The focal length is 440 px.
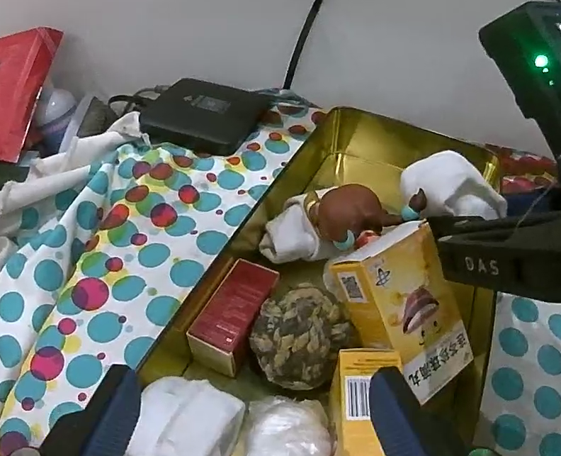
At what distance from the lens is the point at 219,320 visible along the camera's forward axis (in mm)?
227

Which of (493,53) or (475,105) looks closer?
(493,53)

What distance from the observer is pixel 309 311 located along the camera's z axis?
213 mm

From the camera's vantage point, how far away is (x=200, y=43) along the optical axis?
1.453 feet

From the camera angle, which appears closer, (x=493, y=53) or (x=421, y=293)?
(x=493, y=53)

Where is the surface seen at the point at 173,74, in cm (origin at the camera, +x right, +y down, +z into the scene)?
(-12.3, -18.0, 47.6)

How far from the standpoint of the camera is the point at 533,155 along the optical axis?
43.5 cm

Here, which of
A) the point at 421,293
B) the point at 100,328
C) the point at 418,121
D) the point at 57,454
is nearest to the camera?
the point at 57,454

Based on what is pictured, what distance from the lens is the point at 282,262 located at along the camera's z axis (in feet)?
0.917

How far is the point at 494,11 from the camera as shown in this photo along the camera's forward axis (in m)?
0.352

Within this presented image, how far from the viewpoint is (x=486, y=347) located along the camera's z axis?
0.209 m

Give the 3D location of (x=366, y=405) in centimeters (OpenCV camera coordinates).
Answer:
(3.8, 7.5, 17.2)

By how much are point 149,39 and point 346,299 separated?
1.270ft

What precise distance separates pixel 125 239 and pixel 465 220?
237 millimetres

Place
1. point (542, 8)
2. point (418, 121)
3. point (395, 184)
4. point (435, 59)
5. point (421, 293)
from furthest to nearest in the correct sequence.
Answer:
1. point (418, 121)
2. point (435, 59)
3. point (395, 184)
4. point (421, 293)
5. point (542, 8)

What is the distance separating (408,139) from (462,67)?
0.128 meters

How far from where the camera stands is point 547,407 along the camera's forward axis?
0.737 feet

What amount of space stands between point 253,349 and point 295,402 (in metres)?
0.037

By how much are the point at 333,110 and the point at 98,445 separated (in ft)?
1.091

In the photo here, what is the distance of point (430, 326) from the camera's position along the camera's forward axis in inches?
8.20

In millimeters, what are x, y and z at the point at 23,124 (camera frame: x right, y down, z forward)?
(-271, -115, 395)

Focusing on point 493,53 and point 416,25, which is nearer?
point 493,53

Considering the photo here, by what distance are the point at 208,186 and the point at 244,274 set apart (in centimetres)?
13.7
